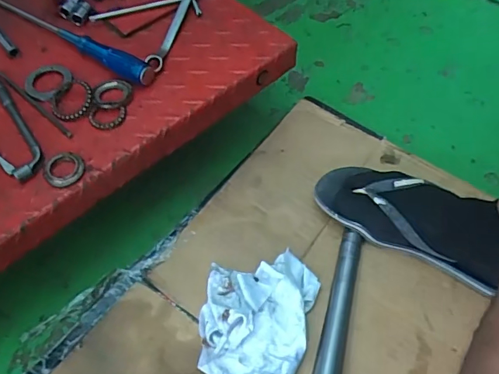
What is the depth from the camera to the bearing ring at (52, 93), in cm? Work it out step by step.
Edges: (27, 94), (69, 70)
Physical size parallel to the image plane ≈ 5.5 cm
Size in the image = √((69 - 27)² + (94 - 70)²) = 48 px
Focal length ≈ 460 px
Depth = focal length × physical size / size in the image = 460 × 5.5 / 48 = 52.7 cm
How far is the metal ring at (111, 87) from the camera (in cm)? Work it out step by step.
Edges: (93, 94), (132, 94)
Physical size parallel to the image plane ≈ 4.5 cm
Size in the image = 132 - 93 = 39 px
Depth = focal length × physical size / size in the image = 460 × 4.5 / 39 = 53.1 cm
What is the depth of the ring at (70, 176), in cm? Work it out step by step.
Edges: (43, 169), (85, 169)
Physical size parallel to the image plane ≈ 4.2 cm
Size in the image = 85 - 43 = 42 px
Depth = focal length × physical size / size in the image = 460 × 4.2 / 42 = 46.0 cm
